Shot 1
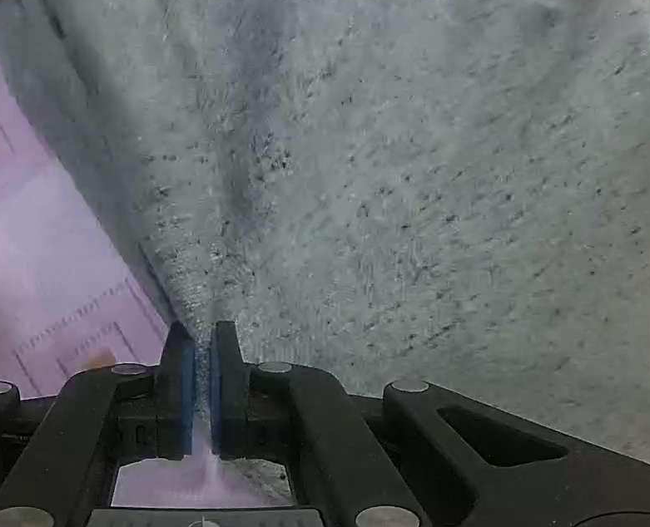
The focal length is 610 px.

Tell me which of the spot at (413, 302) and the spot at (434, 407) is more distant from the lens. the spot at (413, 302)
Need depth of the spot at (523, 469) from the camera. 7.2 centimetres
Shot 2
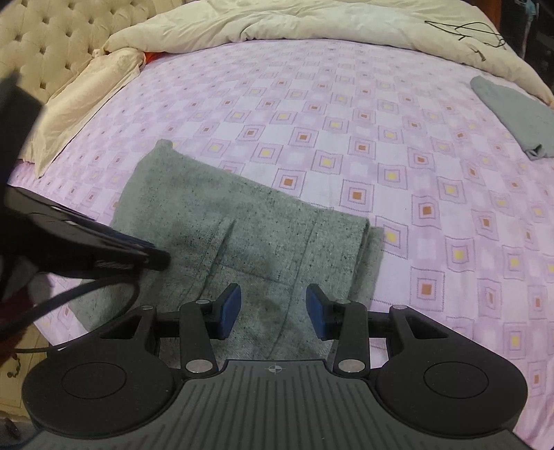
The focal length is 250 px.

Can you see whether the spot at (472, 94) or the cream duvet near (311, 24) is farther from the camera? the cream duvet near (311, 24)
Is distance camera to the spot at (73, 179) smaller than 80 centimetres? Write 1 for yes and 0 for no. 1
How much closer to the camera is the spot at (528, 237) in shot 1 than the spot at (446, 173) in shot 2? 9.0 centimetres
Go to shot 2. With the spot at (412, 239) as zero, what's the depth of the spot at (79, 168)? 17.6 centimetres
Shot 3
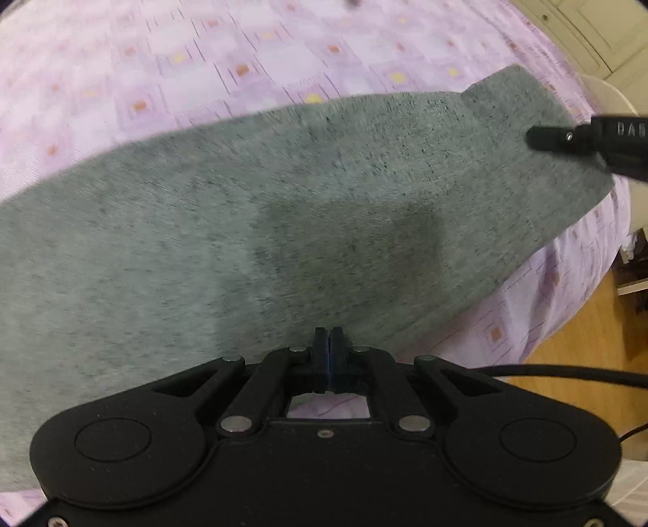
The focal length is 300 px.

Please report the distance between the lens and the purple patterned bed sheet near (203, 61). 19.0 centimetres
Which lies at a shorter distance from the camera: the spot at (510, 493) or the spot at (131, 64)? the spot at (510, 493)
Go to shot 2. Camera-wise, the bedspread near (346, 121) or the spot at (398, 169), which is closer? the spot at (398, 169)
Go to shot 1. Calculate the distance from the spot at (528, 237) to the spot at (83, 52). 14.8 centimetres
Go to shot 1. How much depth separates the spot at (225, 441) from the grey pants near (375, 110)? 10.4 centimetres
